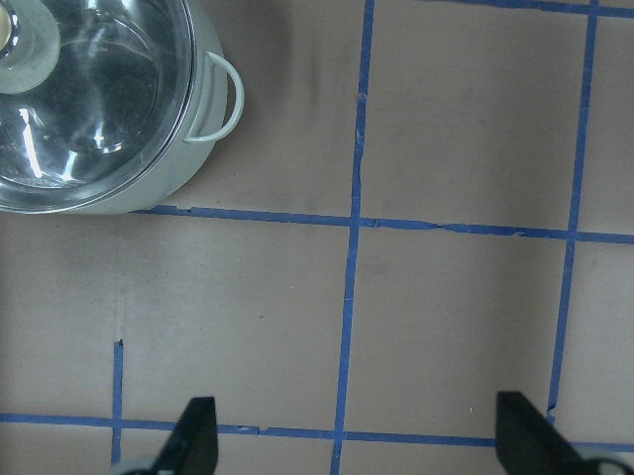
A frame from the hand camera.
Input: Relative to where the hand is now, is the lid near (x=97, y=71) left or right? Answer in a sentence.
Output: Measured against the claw, the lid near (x=97, y=71) lies left.
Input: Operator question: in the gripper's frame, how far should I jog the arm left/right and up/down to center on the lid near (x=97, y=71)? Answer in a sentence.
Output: The sideways and vertical offset from the gripper's axis to the lid near (x=97, y=71) is 0.215m to the left and 0.185m up.
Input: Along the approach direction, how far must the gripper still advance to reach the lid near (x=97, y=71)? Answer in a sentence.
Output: Along where the gripper points, the separation between its tips and the lid near (x=97, y=71) is 0.274m.
